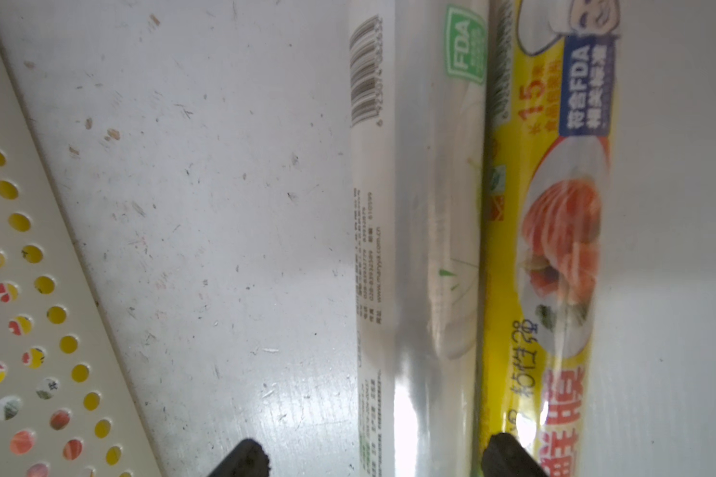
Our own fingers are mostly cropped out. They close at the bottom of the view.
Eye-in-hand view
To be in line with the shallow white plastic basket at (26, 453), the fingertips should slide 0.14 metres left.
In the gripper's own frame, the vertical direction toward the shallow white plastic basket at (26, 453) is down.
